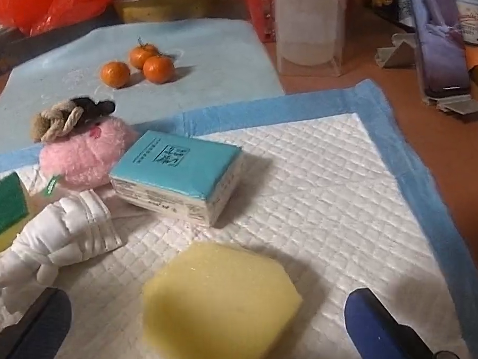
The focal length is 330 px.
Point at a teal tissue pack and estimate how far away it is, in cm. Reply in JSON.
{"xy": [174, 176], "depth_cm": 19.0}
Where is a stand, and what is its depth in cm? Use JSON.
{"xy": [455, 105], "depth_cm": 23.4}
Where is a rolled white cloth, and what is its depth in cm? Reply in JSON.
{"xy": [63, 239], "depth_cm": 17.2}
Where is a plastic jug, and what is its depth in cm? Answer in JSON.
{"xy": [310, 0], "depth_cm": 26.9}
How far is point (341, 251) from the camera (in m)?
0.172
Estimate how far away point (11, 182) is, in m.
0.209
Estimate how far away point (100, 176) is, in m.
0.212
